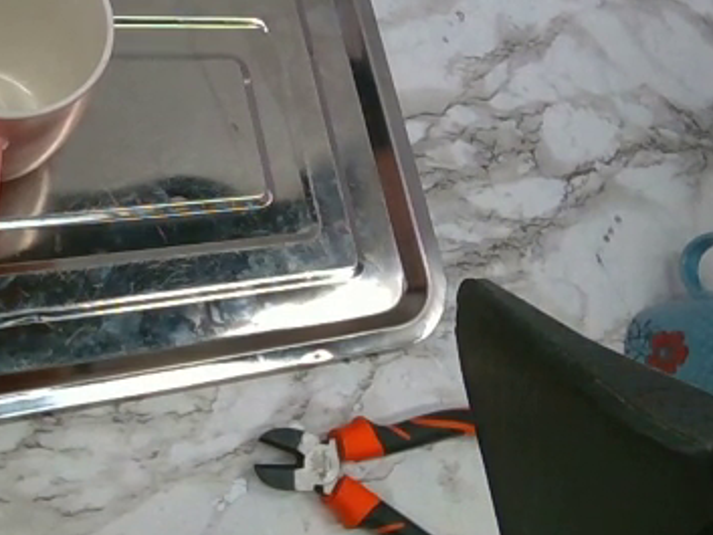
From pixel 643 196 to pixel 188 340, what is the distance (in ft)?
1.091

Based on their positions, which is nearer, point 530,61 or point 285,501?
point 285,501

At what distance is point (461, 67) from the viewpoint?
0.506 meters

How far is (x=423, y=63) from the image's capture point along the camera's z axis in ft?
1.613

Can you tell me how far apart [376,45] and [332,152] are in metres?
0.076

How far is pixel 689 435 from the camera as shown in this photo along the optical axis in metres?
0.082

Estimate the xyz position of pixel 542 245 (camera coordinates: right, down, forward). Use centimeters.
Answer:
(11.1, -1.5, 49.7)

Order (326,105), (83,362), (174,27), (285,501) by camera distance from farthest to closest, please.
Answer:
(326,105), (174,27), (285,501), (83,362)

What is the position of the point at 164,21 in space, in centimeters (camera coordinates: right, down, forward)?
(-10.4, -13.4, 41.2)

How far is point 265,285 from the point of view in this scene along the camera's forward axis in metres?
0.402

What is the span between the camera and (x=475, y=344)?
0.143 m

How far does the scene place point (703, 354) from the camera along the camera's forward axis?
1.521 feet

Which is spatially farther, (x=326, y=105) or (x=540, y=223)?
(x=540, y=223)

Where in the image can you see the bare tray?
(390,204)

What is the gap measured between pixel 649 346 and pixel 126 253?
1.016 ft

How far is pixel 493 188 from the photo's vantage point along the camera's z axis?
0.492 metres

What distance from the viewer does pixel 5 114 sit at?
256mm

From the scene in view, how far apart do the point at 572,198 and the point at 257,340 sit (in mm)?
239
